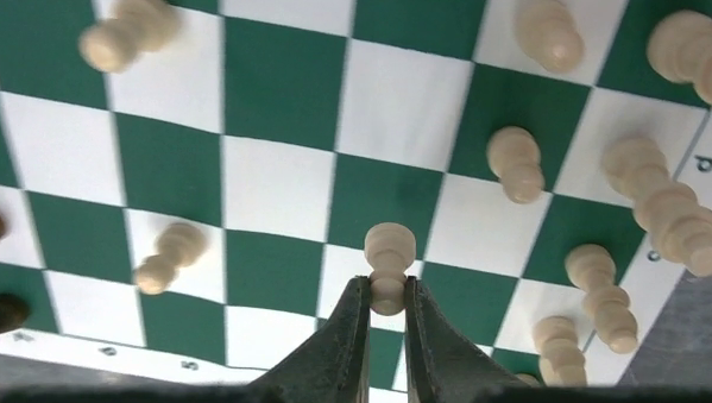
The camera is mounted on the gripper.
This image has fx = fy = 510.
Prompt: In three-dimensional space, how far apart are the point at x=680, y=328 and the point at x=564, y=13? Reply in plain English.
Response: A string stretched from the point at x=680, y=328 to the point at x=564, y=13 would measure 137 mm.

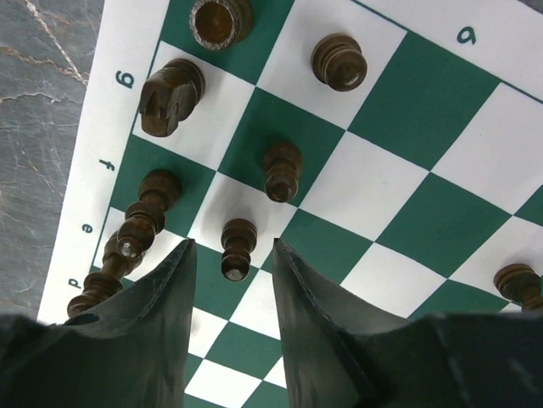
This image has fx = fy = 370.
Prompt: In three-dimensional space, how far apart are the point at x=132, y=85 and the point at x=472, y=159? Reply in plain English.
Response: A string stretched from the point at x=132, y=85 to the point at x=472, y=159 would measure 129 mm.

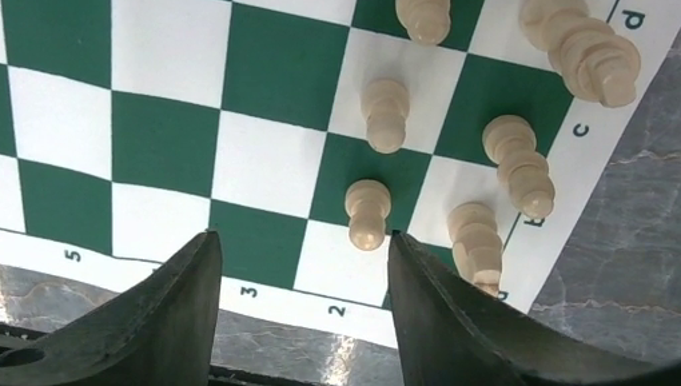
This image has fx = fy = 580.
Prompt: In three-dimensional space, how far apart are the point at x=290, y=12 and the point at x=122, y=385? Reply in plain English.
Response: A string stretched from the point at x=290, y=12 to the point at x=122, y=385 would measure 130 mm.

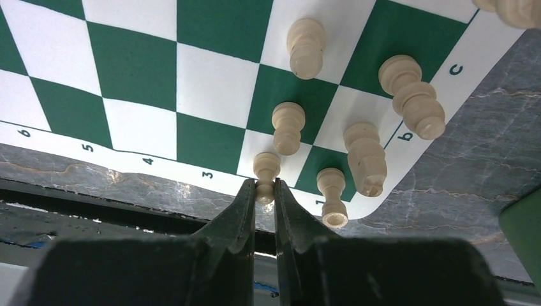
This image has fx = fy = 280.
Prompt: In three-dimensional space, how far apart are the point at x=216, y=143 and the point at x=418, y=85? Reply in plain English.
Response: A string stretched from the point at x=216, y=143 to the point at x=418, y=85 would measure 102 mm.

